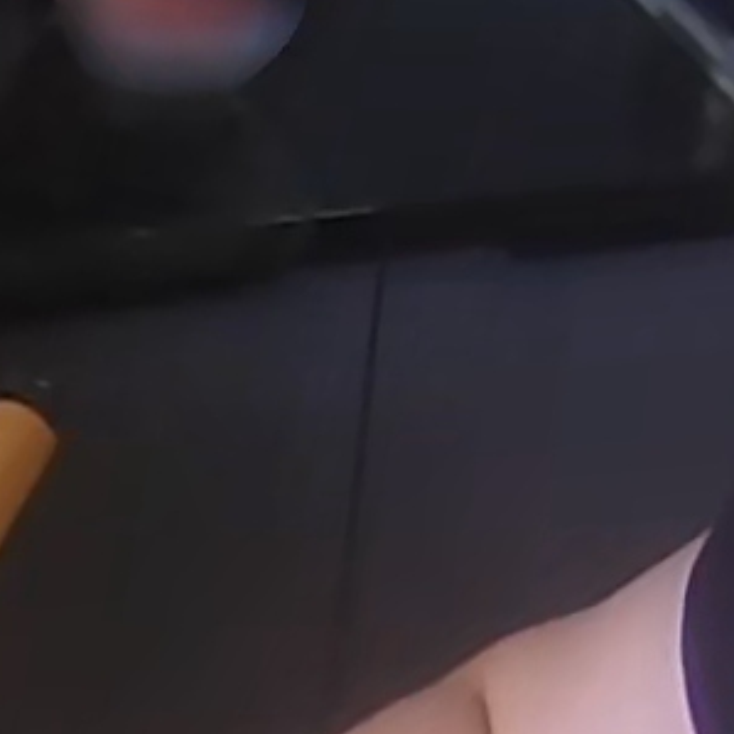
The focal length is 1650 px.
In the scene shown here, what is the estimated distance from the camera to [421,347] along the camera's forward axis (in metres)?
1.130

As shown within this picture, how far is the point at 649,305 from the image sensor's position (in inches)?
45.46

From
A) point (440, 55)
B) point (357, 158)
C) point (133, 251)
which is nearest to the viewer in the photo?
point (133, 251)

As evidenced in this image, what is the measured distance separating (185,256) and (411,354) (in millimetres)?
207

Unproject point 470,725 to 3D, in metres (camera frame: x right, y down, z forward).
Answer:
(0.024, 0.085, 0.390)

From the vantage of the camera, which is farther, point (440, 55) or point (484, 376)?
point (440, 55)

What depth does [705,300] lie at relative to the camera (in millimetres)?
1168

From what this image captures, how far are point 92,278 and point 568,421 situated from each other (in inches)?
15.58

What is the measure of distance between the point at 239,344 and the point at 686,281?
31.9cm

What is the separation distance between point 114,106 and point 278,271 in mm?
207

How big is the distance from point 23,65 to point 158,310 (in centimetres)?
20.5

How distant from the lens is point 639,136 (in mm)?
1444

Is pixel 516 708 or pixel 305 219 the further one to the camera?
pixel 305 219

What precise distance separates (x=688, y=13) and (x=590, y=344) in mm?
390

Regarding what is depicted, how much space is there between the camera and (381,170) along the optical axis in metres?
1.394

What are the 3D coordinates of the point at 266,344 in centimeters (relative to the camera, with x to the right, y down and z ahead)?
(-6.6, -1.5, 108.4)

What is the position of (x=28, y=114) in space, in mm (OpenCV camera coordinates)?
(-223, -166, 1090)

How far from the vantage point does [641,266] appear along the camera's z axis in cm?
113.0

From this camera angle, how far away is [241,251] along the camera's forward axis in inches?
39.33

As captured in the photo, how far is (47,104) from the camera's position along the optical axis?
3.616 feet

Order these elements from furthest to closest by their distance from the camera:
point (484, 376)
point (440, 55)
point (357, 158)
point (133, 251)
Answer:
1. point (440, 55)
2. point (357, 158)
3. point (484, 376)
4. point (133, 251)

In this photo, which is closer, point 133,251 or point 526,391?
point 133,251

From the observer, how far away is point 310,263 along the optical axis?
1.033 meters
